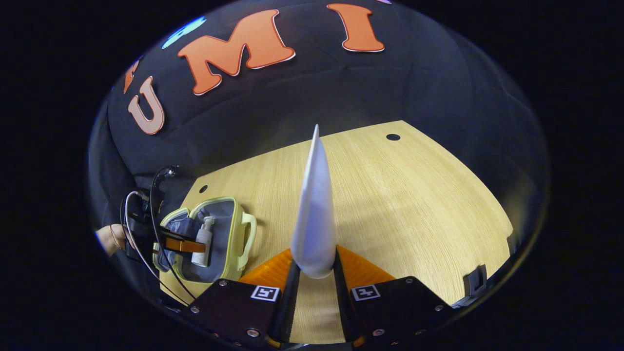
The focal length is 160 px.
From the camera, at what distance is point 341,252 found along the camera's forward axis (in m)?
0.121

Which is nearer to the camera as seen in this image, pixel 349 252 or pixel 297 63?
pixel 349 252

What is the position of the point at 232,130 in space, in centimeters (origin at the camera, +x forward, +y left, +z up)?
(51.7, 30.2, 21.4)

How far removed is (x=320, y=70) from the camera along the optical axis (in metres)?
0.383

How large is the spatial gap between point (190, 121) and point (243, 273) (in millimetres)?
605

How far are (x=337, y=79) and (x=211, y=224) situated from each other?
651mm

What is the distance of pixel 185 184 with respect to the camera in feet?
2.256

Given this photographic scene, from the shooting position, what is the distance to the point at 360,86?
1.448 feet

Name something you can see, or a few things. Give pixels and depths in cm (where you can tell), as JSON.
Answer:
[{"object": "suitcase", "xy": [234, 229], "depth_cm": 30.4}, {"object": "wooden table", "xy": [414, 205], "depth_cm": 30.0}, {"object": "white tube", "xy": [314, 205]}]

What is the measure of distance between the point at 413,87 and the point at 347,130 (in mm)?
375

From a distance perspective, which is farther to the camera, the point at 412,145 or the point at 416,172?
the point at 412,145

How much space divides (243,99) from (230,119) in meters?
0.102

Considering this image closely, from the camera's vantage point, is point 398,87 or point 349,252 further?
point 398,87

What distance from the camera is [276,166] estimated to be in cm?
55.8

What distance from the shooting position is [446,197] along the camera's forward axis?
0.277 metres

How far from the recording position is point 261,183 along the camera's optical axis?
0.514 metres

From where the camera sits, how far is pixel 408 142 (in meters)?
0.461

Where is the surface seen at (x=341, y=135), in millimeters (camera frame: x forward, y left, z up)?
(594, -118, 201)
